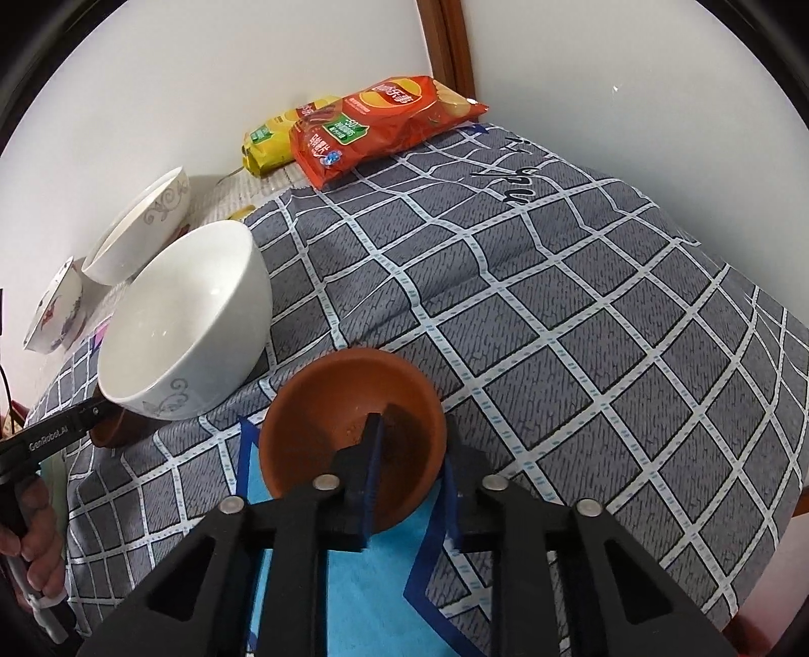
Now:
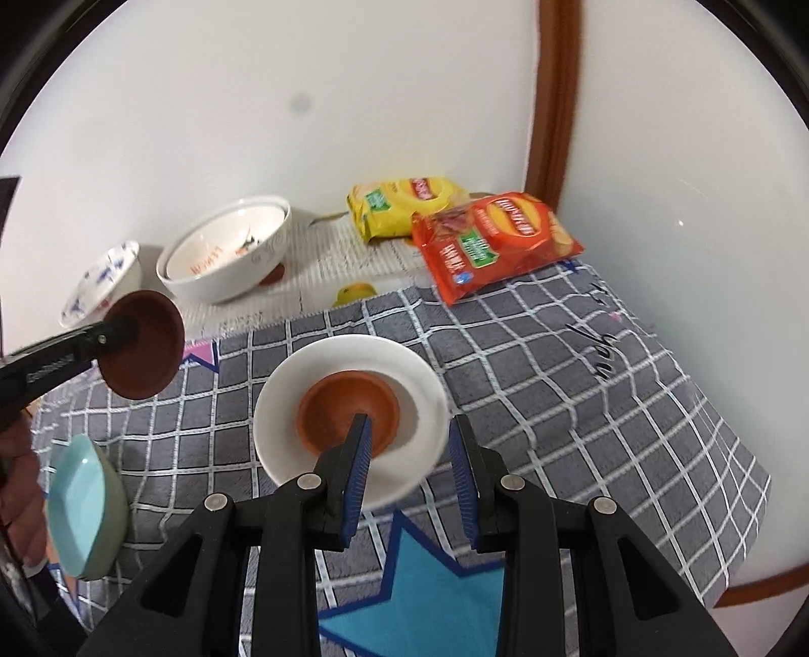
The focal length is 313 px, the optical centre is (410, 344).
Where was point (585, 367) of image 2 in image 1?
[490, 196]
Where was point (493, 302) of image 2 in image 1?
[381, 178]
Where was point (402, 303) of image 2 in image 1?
[277, 207]
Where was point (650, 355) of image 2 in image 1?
[594, 180]
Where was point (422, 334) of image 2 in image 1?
[291, 224]
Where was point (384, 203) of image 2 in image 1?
[266, 133]
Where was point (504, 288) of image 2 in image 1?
[395, 163]
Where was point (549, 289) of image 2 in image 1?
[451, 152]
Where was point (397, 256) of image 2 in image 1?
[286, 175]
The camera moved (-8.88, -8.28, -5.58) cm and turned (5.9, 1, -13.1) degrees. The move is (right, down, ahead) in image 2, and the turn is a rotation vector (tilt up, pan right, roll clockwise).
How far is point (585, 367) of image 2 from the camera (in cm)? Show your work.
In image 1: (490, 196)
Lens distortion: too large to triangulate
Estimated depth ≈ 24.7 cm
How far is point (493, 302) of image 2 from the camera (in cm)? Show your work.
In image 1: (381, 178)
Lens distortion: too large to triangulate
Estimated depth ≈ 32.7 cm
